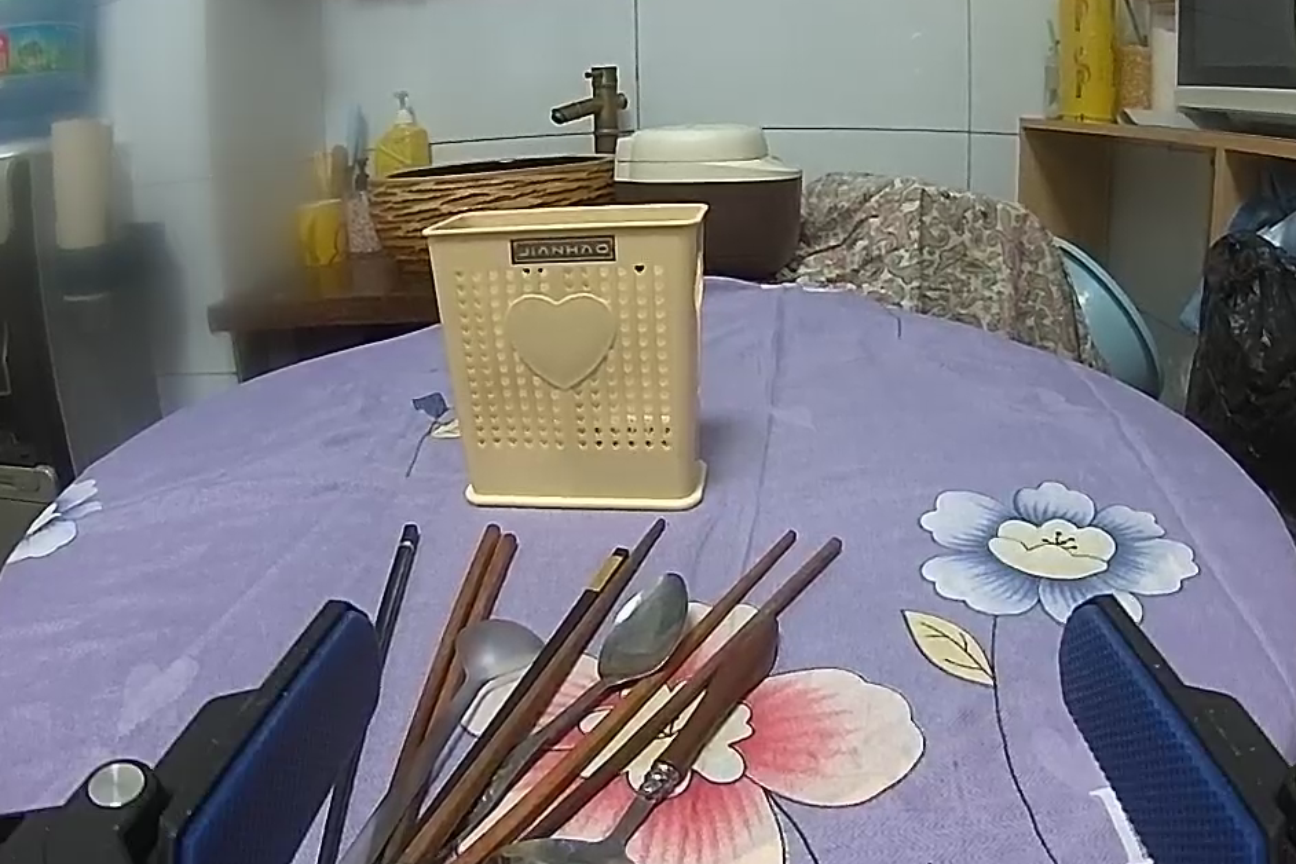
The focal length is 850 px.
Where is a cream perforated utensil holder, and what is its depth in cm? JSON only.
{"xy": [566, 311], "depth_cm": 41.5}
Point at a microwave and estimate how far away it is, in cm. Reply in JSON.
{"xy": [1269, 6], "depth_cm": 79.2}
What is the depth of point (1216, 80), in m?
0.94
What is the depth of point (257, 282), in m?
1.18
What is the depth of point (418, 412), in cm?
59.0
